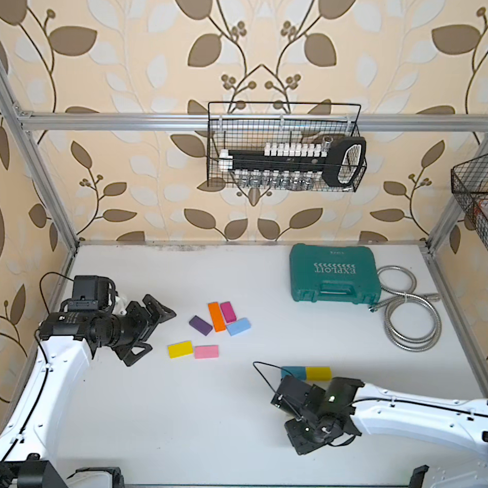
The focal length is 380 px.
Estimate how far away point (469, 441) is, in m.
0.451
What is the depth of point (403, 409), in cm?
52.5
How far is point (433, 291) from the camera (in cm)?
111.7
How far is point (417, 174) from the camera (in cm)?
107.2
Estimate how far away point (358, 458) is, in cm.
81.1
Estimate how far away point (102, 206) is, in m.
1.174
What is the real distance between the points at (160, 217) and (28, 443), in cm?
86.4
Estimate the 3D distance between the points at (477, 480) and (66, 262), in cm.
120.0
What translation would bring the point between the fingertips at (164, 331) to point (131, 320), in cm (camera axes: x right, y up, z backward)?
-4.5, 3.4, 9.1
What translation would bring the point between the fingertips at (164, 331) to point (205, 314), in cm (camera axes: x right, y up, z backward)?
7.3, 1.5, -24.8
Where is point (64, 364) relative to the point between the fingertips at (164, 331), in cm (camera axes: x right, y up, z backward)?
-8.2, -0.3, 30.0
